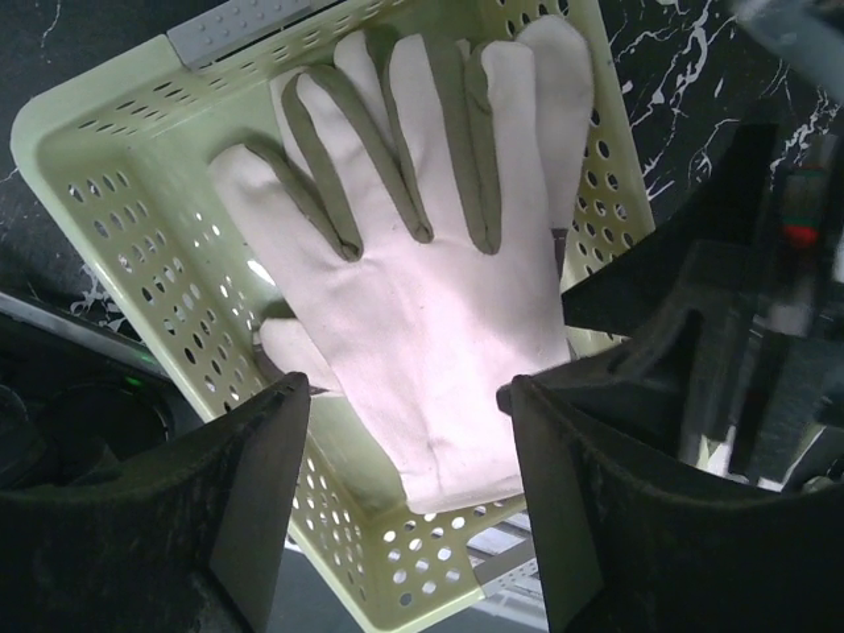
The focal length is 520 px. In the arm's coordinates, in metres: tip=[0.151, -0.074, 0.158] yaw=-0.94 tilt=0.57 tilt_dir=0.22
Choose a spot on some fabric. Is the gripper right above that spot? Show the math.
Fabric: pixel (420, 323)
Where the gripper would land: (355, 282)
Offset right in the picture ≈ 0.031 m
Offset up in the picture ≈ -0.022 m
Picture right, in the arm's axes = (cos(yaw), sin(yaw)) = (cos(-0.94), sin(-0.94)) = (0.590, -0.808)
Picture up, in the arm's axes = (-sin(yaw), cos(yaw)) = (0.808, 0.590)
Move = offset right · picture right + offset up · picture up = 0.031 · (0.590, -0.808) + (-0.022) · (0.808, 0.590) = (0.001, -0.038) m
Goal = tip + move = (0.151, -0.074) + (0.001, -0.038) = (0.152, -0.112) m
Length of the move = √(0.001² + (-0.038)²) = 0.038 m
Lined up (within 0.02 m)? 0.038 ≥ 0.02, so no
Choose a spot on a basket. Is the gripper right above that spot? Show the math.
Basket: pixel (112, 148)
Where the gripper would land: (355, 282)
Offset right in the picture ≈ -0.099 m
Offset up in the picture ≈ 0.064 m
Picture right, in the arm's axes = (cos(yaw), sin(yaw)) = (cos(-0.94), sin(-0.94)) = (0.590, -0.808)
Picture up, in the arm's axes = (-sin(yaw), cos(yaw)) = (0.808, 0.590)
Move = offset right · picture right + offset up · picture up = -0.099 · (0.590, -0.808) + 0.064 · (0.808, 0.590) = (-0.007, 0.118) m
Goal = tip + move = (0.151, -0.074) + (-0.007, 0.118) = (0.144, 0.044) m
Length of the move = √((-0.007)² + 0.118²) = 0.118 m
Lined up (within 0.02 m)? 0.118 ≥ 0.02, so no
